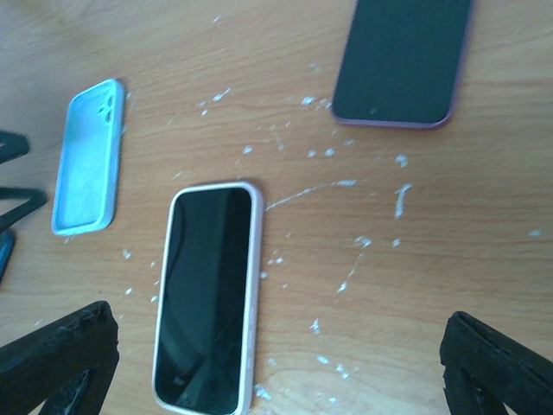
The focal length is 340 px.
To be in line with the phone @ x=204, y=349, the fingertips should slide 49 mm left.
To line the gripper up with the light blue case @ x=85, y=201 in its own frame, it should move 189 mm left and 73 mm down.
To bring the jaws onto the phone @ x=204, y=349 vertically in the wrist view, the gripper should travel 111 mm down.
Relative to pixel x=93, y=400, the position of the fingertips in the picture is higher.
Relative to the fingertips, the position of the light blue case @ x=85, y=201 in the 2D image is higher.
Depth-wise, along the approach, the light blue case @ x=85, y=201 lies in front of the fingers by 217 mm.
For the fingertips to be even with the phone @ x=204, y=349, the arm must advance 80 mm.
